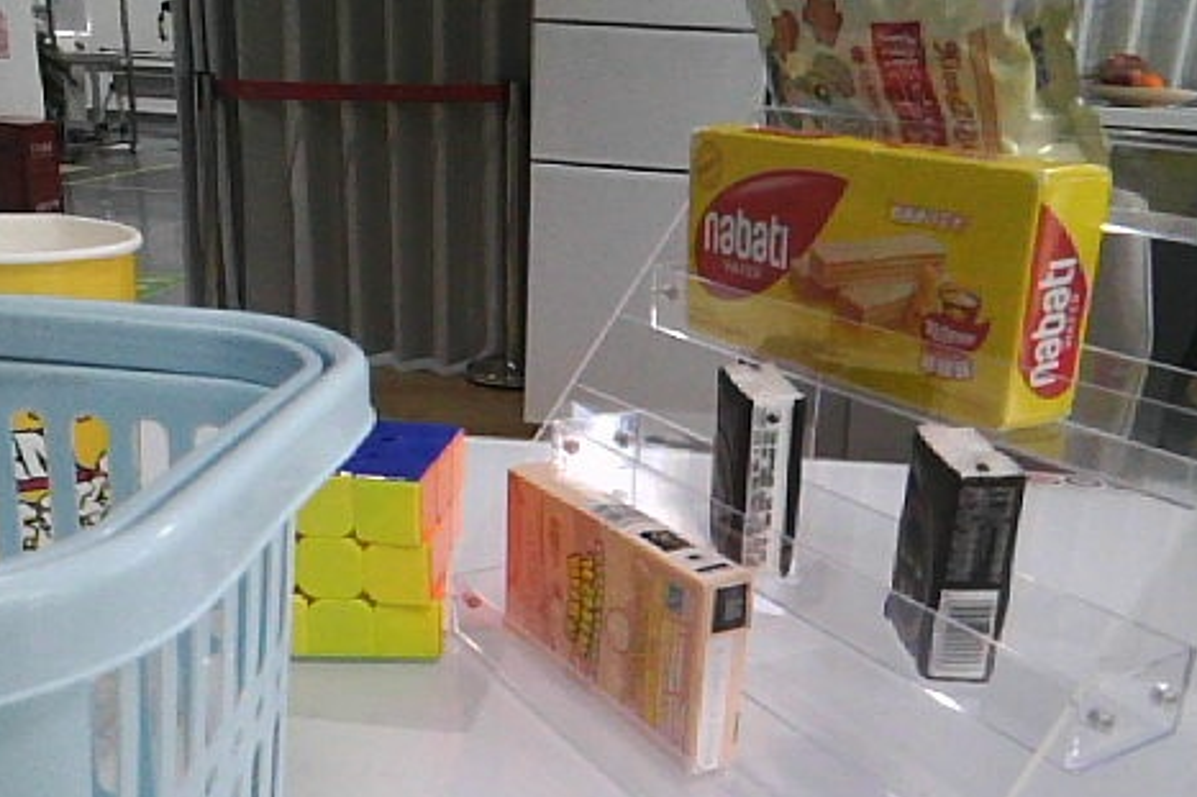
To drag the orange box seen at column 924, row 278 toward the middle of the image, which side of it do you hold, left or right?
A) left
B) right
A
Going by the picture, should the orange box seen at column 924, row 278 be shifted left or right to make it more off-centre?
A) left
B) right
B
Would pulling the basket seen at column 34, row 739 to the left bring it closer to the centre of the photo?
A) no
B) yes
A
